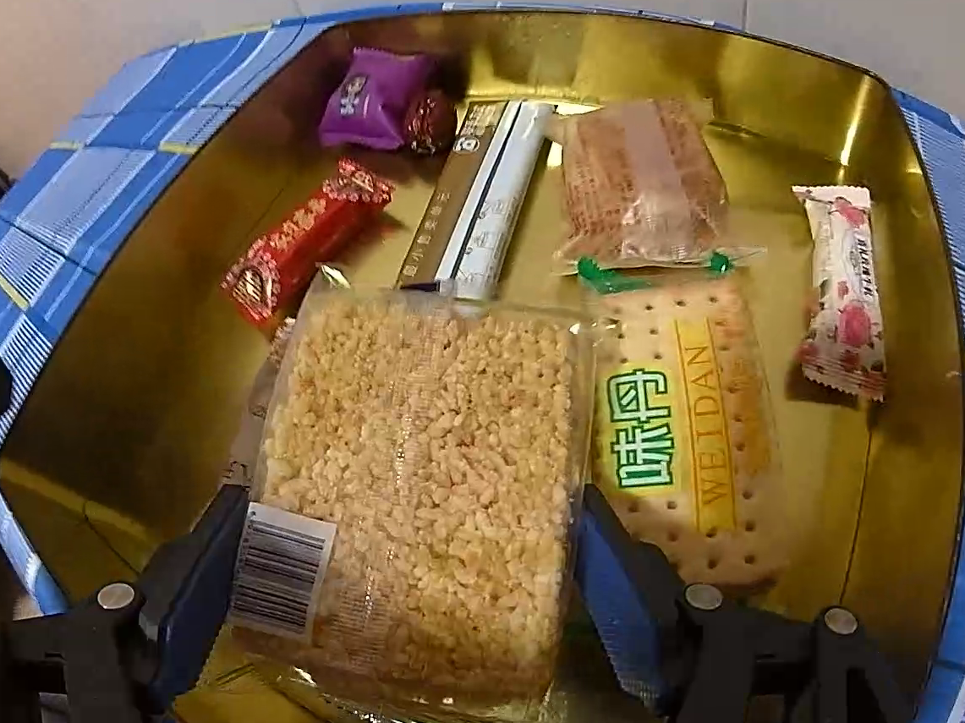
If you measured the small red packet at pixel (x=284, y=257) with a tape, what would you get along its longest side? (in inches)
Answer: 3.2 in.
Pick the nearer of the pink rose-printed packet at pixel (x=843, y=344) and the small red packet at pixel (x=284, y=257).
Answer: The pink rose-printed packet.
